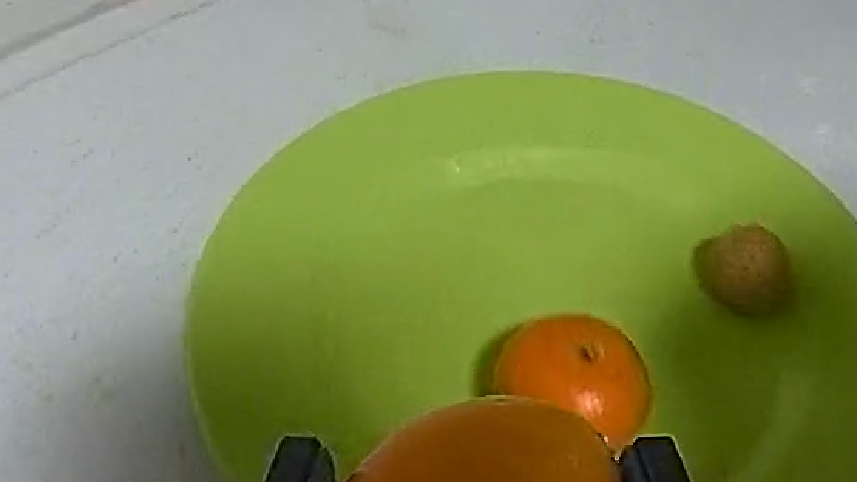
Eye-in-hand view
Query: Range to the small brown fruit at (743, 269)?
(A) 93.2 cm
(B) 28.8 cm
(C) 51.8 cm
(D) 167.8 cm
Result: B
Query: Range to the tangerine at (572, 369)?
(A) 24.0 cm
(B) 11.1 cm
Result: A
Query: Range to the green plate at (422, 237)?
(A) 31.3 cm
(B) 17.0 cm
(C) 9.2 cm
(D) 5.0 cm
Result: A
